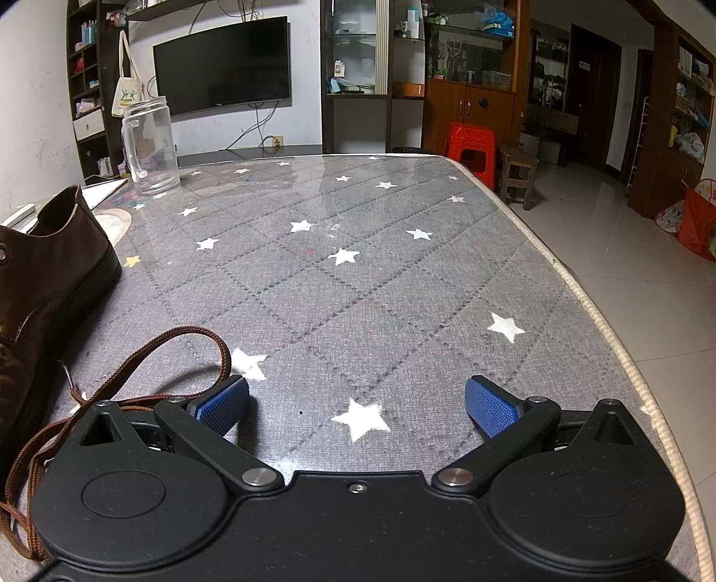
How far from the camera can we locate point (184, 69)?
67.91 inches

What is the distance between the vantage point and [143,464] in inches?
2.02

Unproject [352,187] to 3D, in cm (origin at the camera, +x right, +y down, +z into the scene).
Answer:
(-0.4, -12.9, 38.0)

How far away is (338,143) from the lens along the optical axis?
2.002 m

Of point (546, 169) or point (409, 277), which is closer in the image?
point (409, 277)

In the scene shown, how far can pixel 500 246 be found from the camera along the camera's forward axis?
27.2 cm

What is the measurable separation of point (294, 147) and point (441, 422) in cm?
229.6

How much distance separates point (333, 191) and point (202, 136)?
2.317 metres

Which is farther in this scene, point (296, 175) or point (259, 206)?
point (296, 175)

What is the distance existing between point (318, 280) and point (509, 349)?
0.429 feet

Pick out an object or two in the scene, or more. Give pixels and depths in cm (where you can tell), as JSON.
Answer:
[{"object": "brown shoe", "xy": [40, 287]}, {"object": "brown shoelace", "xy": [134, 361], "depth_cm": 13.4}, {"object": "star-patterned table", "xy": [403, 278], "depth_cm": 23.1}]

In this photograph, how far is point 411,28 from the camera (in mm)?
1512

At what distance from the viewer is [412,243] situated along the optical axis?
271 millimetres

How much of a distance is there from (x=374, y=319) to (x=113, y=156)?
2.701 metres

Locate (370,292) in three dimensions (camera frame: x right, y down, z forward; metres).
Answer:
(0.009, -0.003, 0.218)

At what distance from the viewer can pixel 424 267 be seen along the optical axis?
242 mm

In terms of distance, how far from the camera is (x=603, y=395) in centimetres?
14.4

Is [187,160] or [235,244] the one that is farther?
[187,160]
